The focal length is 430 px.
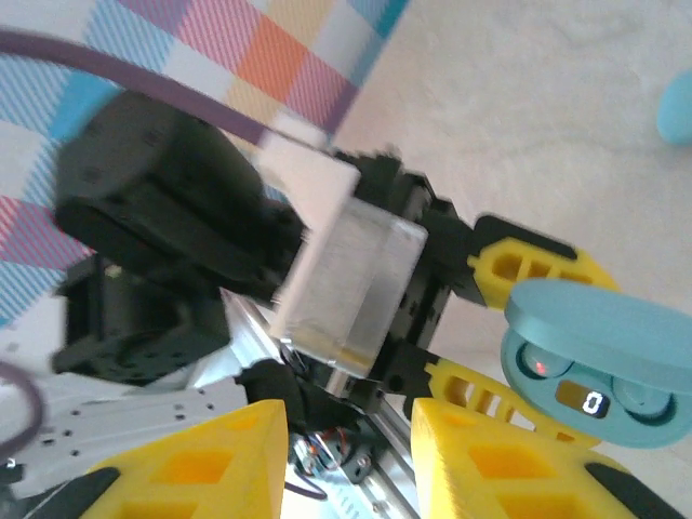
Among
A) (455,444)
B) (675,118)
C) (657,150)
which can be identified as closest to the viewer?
(455,444)

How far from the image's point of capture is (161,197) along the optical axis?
149mm

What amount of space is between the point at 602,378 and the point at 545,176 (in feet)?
1.129

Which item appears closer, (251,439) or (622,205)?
(251,439)

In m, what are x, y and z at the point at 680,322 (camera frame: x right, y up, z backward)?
(0.099, -0.018, -0.122)

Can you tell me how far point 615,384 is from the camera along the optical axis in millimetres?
134

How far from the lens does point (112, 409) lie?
0.379m

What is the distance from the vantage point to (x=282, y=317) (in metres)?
0.104

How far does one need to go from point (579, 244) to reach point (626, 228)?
0.040 metres

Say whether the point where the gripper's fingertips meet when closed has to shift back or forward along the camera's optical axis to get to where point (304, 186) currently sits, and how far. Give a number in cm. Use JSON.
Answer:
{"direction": "forward", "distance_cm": 2.4}

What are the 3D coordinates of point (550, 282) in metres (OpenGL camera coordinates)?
(0.069, -0.007, -0.140)

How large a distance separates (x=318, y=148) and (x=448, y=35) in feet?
1.748

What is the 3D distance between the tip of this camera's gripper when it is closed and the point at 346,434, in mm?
460

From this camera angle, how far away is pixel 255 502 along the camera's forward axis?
6.5 cm

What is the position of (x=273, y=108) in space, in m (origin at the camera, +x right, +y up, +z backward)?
(-0.104, 0.232, -0.646)

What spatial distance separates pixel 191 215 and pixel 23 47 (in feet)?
0.224

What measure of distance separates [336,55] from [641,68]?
1.372ft

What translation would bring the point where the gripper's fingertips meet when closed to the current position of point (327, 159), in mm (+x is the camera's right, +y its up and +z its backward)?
(-5, 63, -25)

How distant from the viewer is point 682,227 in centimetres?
34.9

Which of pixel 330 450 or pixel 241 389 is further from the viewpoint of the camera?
pixel 330 450

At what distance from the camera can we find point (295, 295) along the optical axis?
10.3 cm

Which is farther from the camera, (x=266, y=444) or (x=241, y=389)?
(x=241, y=389)

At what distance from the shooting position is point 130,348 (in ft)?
0.726

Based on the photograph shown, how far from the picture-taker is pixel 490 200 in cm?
46.9

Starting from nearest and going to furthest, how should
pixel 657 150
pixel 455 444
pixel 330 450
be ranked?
pixel 455 444, pixel 657 150, pixel 330 450

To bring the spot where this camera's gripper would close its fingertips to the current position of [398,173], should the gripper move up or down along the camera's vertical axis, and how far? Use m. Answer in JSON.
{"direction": "up", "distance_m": 0.060}

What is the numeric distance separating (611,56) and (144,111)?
45.3cm
